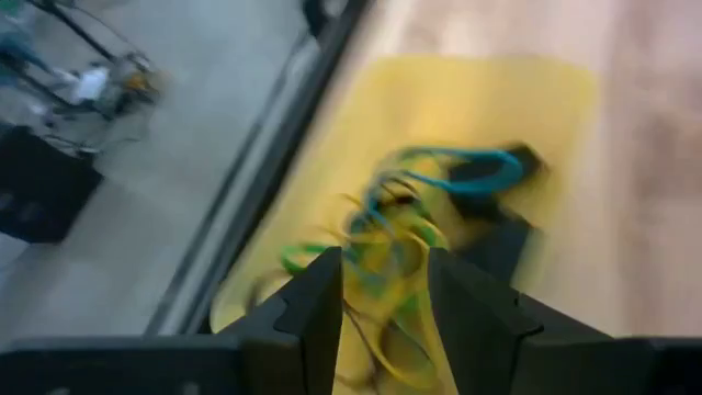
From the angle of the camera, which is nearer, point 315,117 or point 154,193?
point 315,117

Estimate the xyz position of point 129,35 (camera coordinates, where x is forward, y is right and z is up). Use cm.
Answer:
(324.0, -206.6, 152.4)

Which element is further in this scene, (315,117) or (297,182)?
(315,117)

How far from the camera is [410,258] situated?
0.192 m

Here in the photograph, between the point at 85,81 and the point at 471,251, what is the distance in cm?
338.2

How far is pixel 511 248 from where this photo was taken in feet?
0.587

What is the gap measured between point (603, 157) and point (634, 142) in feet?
0.059

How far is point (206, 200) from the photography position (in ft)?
5.716

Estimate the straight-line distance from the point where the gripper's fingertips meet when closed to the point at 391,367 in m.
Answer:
0.092

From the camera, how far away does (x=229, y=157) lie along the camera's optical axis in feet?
6.032

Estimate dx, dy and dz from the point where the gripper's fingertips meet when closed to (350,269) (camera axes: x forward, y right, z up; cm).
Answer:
(9.2, -1.2, -2.0)

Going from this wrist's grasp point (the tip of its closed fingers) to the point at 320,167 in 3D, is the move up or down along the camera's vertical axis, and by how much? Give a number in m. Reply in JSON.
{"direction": "up", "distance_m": 0.039}

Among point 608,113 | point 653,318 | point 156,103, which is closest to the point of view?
point 653,318

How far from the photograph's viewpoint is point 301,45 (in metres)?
2.096

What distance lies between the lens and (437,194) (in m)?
0.206

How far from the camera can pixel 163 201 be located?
1.867 meters

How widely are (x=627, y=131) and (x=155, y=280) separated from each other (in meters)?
1.815

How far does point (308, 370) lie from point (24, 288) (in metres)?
2.672

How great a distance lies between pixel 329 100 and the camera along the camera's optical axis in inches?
12.80

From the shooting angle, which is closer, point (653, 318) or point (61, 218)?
point (653, 318)

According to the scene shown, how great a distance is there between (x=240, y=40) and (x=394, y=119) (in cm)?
253.6

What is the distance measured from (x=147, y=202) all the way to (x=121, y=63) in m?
1.379

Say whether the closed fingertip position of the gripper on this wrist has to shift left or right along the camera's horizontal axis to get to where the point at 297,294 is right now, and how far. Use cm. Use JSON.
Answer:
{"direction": "left", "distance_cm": 2.2}

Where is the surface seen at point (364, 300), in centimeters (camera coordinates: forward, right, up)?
(19.9, 0.6, -5.5)

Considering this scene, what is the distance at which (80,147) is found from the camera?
2.387 m

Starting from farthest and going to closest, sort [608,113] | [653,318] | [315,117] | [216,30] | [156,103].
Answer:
[216,30] → [156,103] → [315,117] → [608,113] → [653,318]

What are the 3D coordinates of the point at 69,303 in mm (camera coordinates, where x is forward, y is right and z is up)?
(1753, -1419, -511)
